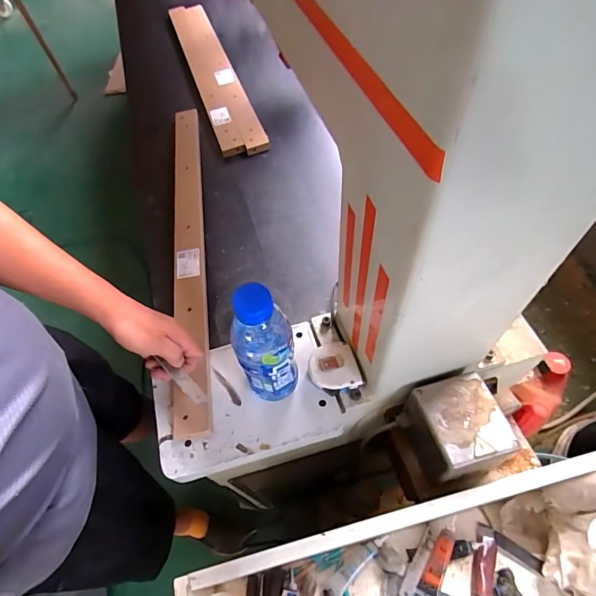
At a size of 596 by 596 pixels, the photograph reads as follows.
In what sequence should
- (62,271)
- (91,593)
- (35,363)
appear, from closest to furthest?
(35,363), (62,271), (91,593)

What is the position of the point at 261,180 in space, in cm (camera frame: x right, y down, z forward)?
(-7.5, -23.2, 80.2)

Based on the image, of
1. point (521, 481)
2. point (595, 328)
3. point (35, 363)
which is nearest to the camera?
point (35, 363)

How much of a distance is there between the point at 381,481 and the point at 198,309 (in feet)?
1.678

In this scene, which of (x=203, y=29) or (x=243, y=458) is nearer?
(x=243, y=458)

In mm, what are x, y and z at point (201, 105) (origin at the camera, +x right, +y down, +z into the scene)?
(-233, -456, 961)

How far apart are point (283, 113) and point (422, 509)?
31.80 inches

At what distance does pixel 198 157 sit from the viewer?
2.800ft

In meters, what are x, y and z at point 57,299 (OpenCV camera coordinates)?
(-0.273, 0.002, 0.432)

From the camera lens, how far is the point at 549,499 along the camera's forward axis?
0.504 meters

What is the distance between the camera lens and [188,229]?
0.716 metres

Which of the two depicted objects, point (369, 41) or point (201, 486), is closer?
point (369, 41)

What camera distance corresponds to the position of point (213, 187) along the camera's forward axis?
820mm

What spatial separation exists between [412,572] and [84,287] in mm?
551

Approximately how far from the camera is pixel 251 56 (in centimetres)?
107.4

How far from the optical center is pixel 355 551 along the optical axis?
54.1cm

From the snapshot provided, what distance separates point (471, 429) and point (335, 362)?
0.177 metres

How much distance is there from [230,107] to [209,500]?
1.051 meters

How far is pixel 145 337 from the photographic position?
45.7 cm

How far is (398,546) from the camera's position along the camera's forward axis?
1.780 feet

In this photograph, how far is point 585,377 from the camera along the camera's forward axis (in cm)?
132.9

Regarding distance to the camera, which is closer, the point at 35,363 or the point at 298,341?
the point at 35,363

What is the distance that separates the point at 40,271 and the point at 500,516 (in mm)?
658
